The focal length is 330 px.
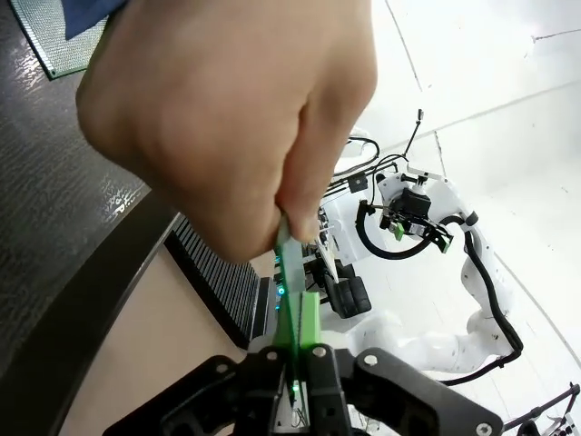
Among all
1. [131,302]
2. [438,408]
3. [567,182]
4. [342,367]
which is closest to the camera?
[438,408]

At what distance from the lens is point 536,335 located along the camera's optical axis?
245.4 cm

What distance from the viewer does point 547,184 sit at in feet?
12.931

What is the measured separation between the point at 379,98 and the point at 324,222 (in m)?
2.092

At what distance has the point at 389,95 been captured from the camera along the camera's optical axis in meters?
3.760

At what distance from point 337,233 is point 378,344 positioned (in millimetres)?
1878

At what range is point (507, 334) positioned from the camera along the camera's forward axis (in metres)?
0.676

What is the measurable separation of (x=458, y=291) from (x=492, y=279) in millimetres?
3214

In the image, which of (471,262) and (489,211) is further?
(489,211)

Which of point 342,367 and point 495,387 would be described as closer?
point 342,367

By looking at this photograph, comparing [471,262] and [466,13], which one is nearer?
[471,262]

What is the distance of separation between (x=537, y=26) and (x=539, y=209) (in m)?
2.650

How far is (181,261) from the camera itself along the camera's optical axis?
1.404 ft

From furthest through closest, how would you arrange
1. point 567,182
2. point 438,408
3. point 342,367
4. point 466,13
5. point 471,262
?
point 567,182, point 466,13, point 471,262, point 342,367, point 438,408

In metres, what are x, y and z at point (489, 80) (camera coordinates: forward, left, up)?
(3.585, -2.691, 1.925)

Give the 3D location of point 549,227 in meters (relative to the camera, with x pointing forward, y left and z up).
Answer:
(3.377, -3.404, -0.060)

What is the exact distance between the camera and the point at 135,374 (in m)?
0.271

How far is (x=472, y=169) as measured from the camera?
4223 mm

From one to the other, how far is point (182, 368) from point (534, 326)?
11.442 feet

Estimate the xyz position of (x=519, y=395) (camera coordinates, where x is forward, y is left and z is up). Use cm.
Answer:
(210.0, -201.5, -151.6)

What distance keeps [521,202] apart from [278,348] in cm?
511.4

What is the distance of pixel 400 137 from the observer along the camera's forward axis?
13.167 feet

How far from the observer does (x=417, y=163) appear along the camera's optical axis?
4188 mm
